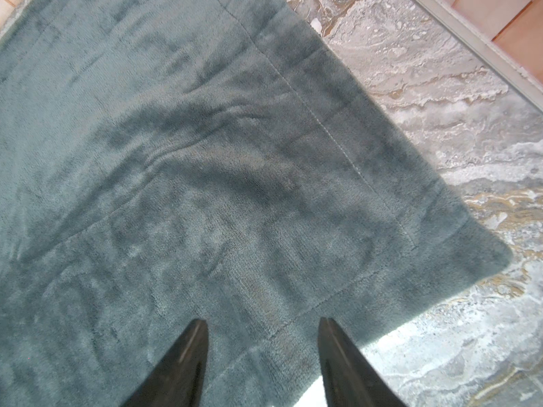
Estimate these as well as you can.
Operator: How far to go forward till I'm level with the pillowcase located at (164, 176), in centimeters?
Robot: Still 15.5 cm.
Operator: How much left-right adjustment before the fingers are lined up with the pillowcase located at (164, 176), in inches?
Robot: About 4.3 in to the left, I think.
